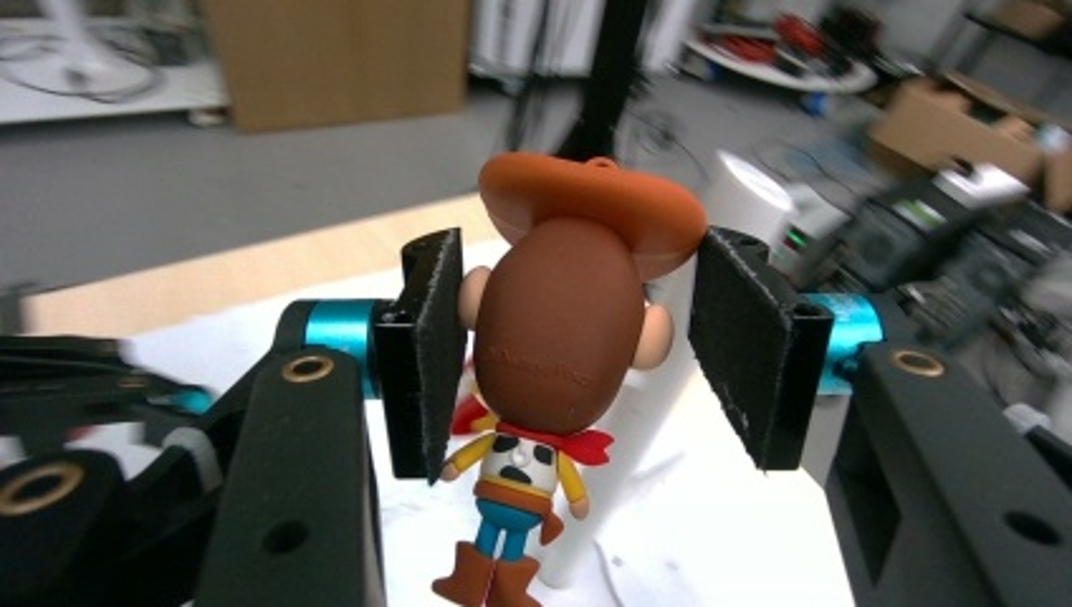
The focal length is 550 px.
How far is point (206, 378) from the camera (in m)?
0.355
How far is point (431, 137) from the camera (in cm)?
179.0
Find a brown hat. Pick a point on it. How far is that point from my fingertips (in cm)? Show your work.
Where the fingertips would meet: pixel (578, 335), depth ≈ 11.2 cm
Brown hat: pixel (537, 188), depth ≈ 10.2 cm
Forward = object depth - fingertip depth = 10.2 - 11.2 = -1.0 cm
Right of the fingertips ≈ -0.8 cm
Down from the fingertips ≈ -2.8 cm
Distance = √(forward² + right² + down²) = √((-1.0)² + (-0.8)² + (-2.8)²) = 3.1 cm
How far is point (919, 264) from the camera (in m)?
1.268
